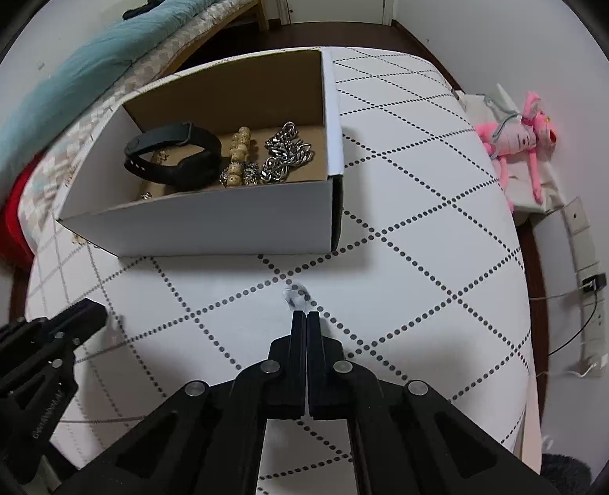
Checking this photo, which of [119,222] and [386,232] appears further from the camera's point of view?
[386,232]

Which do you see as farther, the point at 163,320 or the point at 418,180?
the point at 418,180

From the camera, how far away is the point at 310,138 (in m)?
0.18

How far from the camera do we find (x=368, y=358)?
119 mm

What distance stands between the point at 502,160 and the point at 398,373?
0.68m

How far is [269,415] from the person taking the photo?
0.06m

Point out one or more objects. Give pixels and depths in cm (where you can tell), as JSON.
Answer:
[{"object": "silver chain", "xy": [286, 152]}, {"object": "round table", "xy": [424, 224], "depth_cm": 14.5}, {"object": "black watch band", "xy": [173, 158]}, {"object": "white cardboard box", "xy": [213, 228], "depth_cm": 11.4}, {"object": "beige bead bracelet", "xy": [237, 156]}, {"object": "power strip", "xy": [589, 288]}]

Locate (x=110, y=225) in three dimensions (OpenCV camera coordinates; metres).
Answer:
(-0.110, -0.014, 0.104)

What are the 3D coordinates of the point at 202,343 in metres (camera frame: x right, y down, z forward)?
(-0.063, 0.058, 0.130)

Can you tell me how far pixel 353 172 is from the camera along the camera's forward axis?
6.51 inches

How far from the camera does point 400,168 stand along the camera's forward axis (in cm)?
16.5

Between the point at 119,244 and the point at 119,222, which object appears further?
the point at 119,244

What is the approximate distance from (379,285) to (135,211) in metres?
0.14

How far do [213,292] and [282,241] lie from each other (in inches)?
2.22

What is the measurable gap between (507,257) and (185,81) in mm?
271

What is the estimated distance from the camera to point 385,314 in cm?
12.8

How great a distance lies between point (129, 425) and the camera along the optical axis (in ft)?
0.35

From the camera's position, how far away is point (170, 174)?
0.537ft
